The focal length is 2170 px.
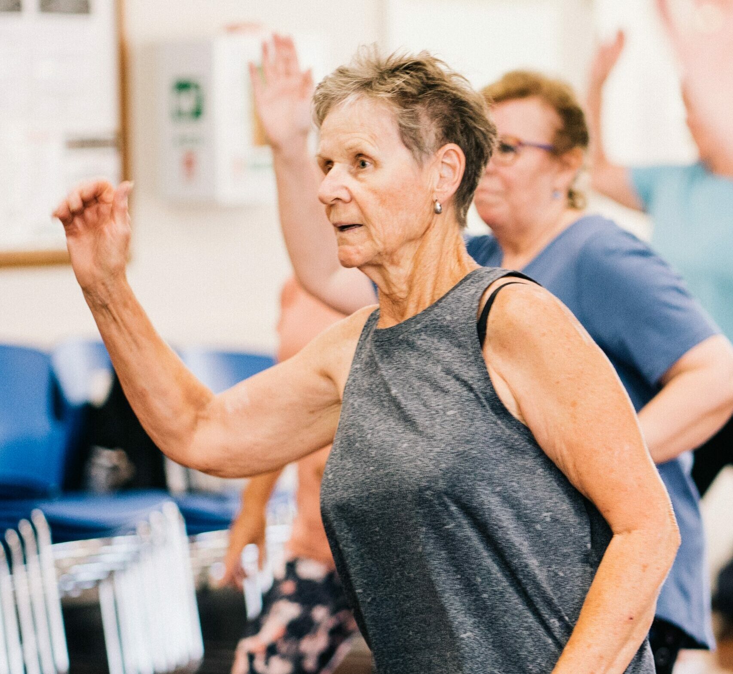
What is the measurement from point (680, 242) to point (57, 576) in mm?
3112

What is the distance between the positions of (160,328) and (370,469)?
23.9ft

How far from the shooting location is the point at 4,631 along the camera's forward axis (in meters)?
8.48

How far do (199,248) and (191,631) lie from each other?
2.23m

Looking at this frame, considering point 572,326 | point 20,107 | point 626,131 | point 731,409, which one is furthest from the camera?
point 626,131

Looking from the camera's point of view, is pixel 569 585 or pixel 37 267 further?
pixel 37 267

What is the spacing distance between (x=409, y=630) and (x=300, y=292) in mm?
2607

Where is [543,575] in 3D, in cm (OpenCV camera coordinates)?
(21, 28, 258)

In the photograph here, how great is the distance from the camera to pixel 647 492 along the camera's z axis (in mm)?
2445

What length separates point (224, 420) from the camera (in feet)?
10.7

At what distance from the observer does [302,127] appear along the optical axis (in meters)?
4.07

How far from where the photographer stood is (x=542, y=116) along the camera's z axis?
412cm

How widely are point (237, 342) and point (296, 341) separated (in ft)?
17.0

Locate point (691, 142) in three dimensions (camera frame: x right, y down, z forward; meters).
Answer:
(1.65, -0.98, 10.98)

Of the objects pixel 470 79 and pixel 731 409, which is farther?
pixel 731 409

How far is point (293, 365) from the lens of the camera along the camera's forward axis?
321 cm

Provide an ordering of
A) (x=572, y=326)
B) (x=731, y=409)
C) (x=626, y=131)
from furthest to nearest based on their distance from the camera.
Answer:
(x=626, y=131) → (x=731, y=409) → (x=572, y=326)

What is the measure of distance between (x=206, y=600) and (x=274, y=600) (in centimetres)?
519

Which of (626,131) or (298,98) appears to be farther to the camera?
(626,131)

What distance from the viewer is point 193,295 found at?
33.0 feet

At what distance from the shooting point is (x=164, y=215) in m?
9.93

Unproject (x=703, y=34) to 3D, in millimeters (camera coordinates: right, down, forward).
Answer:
(1528, -1374, 9828)

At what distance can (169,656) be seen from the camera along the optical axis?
8.23 metres
